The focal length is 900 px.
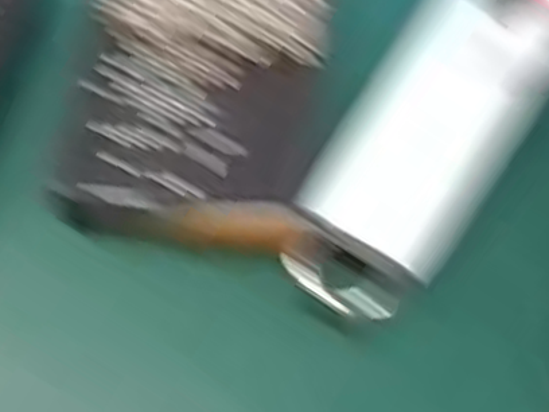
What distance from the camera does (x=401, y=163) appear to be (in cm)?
31.5

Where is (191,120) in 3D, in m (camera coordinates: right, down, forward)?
(-0.031, -0.031, 0.335)

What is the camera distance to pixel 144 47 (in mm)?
342

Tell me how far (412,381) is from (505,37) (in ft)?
0.89

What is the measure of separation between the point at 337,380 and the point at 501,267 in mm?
119

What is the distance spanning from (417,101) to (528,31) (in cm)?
4.2

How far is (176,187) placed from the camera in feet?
1.05

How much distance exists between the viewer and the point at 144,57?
340mm

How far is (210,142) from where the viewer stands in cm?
33.1

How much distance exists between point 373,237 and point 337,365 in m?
0.26

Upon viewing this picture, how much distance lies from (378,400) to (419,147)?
26.2 cm

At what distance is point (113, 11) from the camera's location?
348 millimetres

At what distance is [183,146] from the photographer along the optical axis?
32.8cm

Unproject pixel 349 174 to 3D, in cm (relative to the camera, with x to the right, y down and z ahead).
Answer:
(2.5, -1.0, 31.5)

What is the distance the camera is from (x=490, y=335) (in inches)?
20.31

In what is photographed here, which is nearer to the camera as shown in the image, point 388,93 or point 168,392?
point 388,93

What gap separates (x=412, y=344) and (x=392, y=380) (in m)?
0.03

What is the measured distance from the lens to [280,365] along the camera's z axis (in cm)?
56.1

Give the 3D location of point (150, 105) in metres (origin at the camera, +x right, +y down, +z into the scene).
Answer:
(-0.046, -0.036, 0.335)
